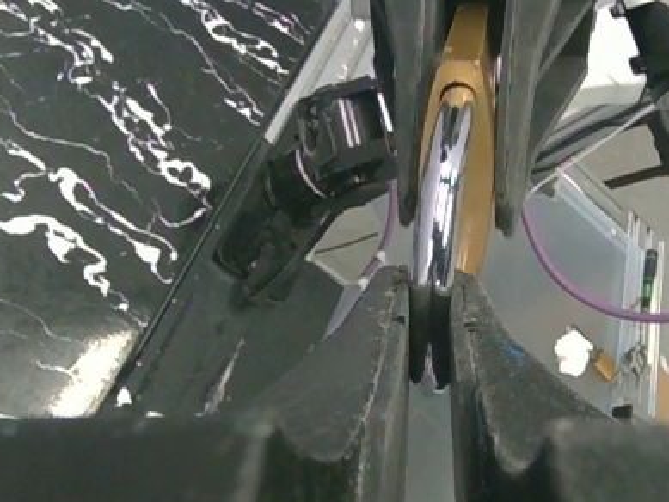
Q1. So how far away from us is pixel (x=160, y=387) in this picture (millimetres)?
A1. Roughly 552 mm

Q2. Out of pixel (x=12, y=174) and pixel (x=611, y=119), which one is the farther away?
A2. Pixel (x=611, y=119)

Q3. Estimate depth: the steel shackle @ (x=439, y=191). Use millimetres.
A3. Roughly 151 mm

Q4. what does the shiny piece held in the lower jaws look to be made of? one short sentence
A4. It looks like polished metal.

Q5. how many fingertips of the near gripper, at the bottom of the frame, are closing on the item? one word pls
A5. Two

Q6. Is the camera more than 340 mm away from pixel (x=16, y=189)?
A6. Yes

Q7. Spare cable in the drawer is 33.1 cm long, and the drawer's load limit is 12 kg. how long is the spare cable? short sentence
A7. The spare cable is 33.1 cm long.

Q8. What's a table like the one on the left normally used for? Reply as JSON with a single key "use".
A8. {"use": "holding things up on a flat surface"}

